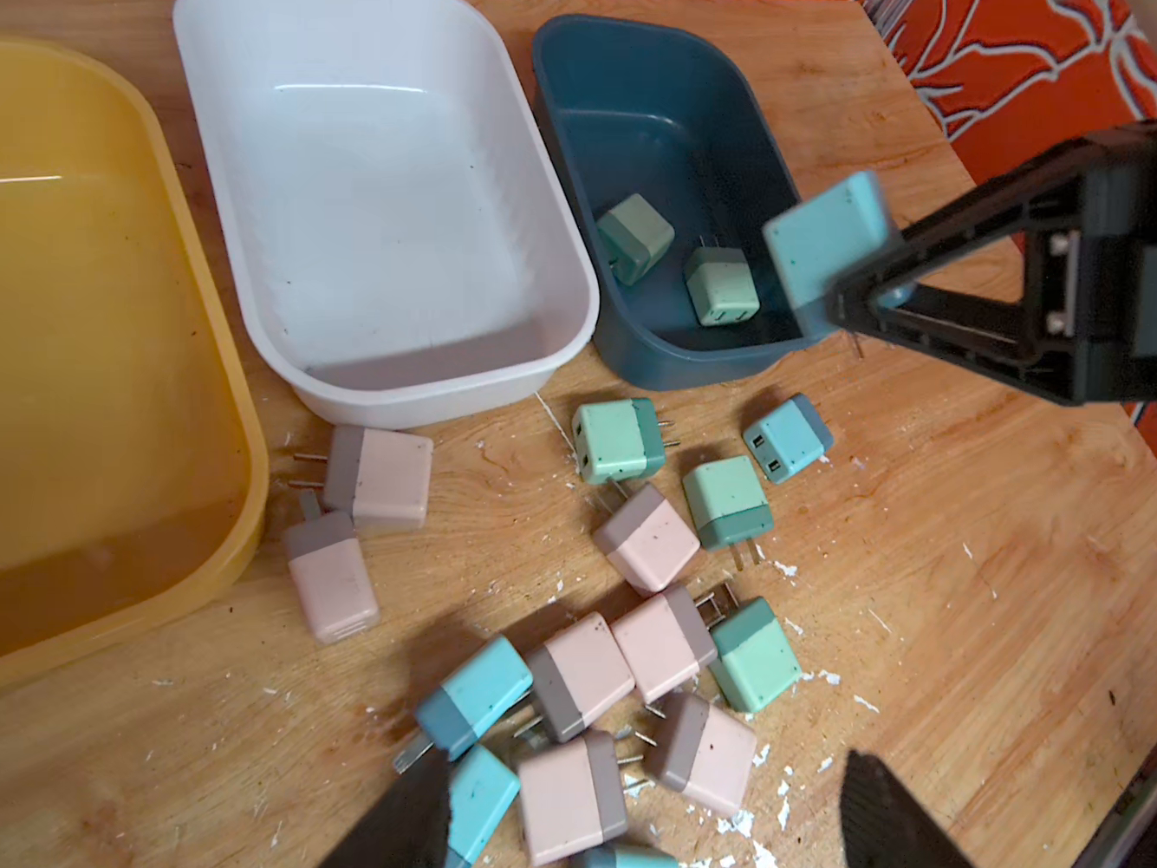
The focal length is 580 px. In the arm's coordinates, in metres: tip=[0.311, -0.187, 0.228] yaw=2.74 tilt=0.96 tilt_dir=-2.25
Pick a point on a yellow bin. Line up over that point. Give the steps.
Yellow bin: at (32, 453)
Going straight down, the gripper lands at: (492, 759)
Gap right in the image ≈ -0.202 m
Gap up in the image ≈ 0.112 m
Image right, in the arm's axes = (cos(yaw), sin(yaw)) = (cos(2.74), sin(2.74)) = (-0.920, 0.391)
Image up, in the arm's axes = (-sin(yaw), cos(yaw)) = (-0.391, -0.920)
Move = gap right × image right + gap up × image up = -0.202 × (-0.920, 0.391) + 0.112 × (-0.391, -0.920) = (0.142, -0.182) m
Goal = tip + move = (0.311, -0.187) + (0.142, -0.182) = (0.453, -0.369) m
Distance to move = √(0.142² + (-0.182)²) = 0.231 m
Lined up before moving (within 0.02 m)? 0.231 ≥ 0.02, so no
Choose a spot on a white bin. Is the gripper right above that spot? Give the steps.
White bin: at (419, 301)
Going straight down, the gripper lands at: (492, 759)
Gap right in the image ≈ -0.060 m
Gap up in the image ≈ 0.224 m
Image right, in the arm's axes = (cos(yaw), sin(yaw)) = (cos(2.74), sin(2.74)) = (-0.920, 0.391)
Image up, in the arm's axes = (-sin(yaw), cos(yaw)) = (-0.391, -0.920)
Move = gap right × image right + gap up × image up = -0.060 × (-0.920, 0.391) + 0.224 × (-0.391, -0.920) = (-0.032, -0.230) m
Goal = tip + move = (0.311, -0.187) + (-0.032, -0.230) = (0.279, -0.417) m
Distance to move = √((-0.032)² + (-0.230)²) = 0.232 m
Lined up (within 0.02 m)? 0.232 ≥ 0.02, so no
